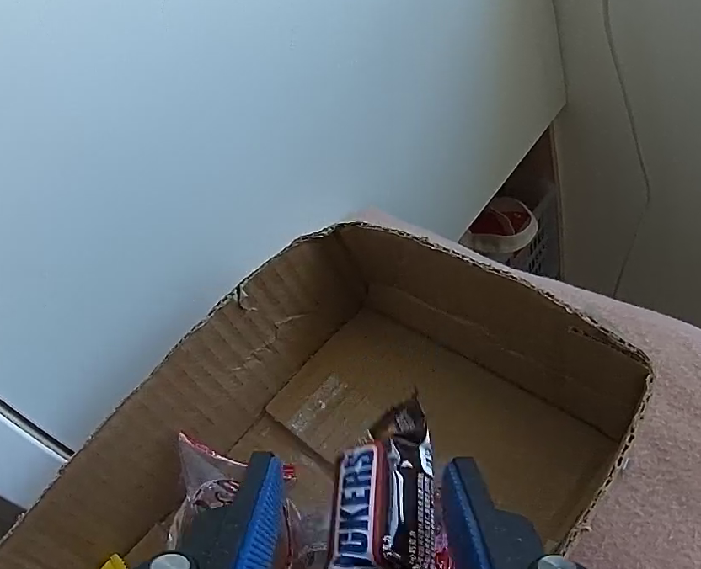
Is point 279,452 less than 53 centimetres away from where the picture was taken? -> yep
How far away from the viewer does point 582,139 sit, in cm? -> around 59.4 centimetres
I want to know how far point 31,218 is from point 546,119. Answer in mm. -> around 540 millimetres
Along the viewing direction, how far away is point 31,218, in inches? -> around 8.1 inches
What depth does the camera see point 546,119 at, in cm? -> around 55.9 centimetres
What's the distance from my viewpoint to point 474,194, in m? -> around 0.490 metres
